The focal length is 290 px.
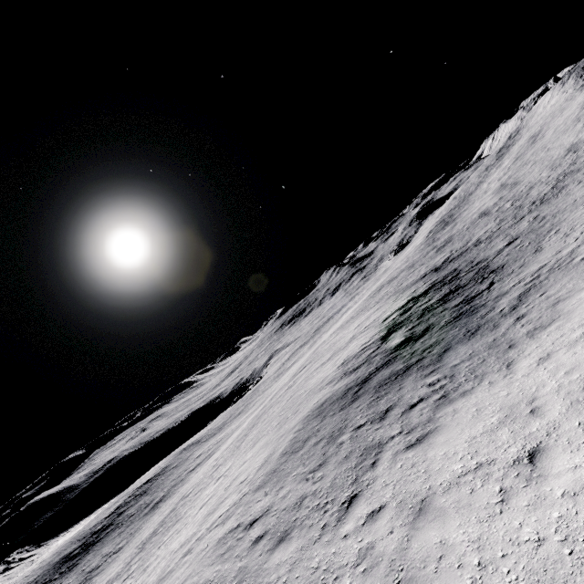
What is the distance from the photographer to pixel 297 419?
650 inches

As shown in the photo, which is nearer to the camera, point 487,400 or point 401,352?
point 487,400

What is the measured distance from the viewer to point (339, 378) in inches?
705

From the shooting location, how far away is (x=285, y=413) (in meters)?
20.4

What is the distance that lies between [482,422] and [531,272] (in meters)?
12.1

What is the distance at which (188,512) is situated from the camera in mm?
20953

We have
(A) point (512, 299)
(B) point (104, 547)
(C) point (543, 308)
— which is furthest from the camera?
(B) point (104, 547)

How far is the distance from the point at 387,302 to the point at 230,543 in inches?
1065

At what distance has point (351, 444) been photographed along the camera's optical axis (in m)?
9.85

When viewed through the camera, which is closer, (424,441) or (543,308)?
(424,441)

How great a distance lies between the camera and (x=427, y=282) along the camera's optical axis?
93.6 feet

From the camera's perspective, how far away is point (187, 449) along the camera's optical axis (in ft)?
201

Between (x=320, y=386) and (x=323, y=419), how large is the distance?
18.5 ft

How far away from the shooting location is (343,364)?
20.2 m

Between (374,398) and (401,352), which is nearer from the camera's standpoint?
(374,398)

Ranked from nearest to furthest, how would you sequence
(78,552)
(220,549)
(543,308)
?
(220,549) → (543,308) → (78,552)

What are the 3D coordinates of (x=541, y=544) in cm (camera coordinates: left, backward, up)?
(-313, -366, -317)

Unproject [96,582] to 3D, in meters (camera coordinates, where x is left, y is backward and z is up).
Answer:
(19.87, -29.64, -29.50)

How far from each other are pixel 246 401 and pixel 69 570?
35.9 m

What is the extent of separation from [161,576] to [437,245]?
52127 mm

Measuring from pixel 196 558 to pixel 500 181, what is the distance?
76.0 meters

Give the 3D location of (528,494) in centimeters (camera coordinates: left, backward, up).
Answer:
(-359, -442, -306)

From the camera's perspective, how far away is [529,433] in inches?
219
